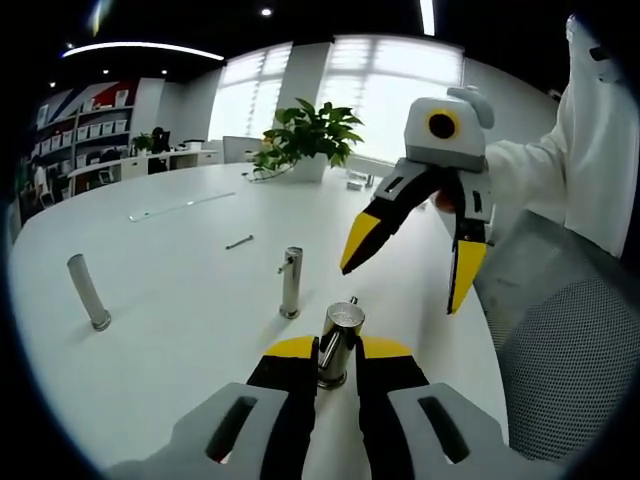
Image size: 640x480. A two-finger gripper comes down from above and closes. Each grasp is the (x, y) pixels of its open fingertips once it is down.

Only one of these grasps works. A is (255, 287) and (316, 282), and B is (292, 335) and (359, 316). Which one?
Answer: A

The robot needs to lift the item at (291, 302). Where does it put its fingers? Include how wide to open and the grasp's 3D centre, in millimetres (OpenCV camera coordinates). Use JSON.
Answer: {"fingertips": [[273, 274], [300, 297]], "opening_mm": 35, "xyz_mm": [-37, 34, 162]}

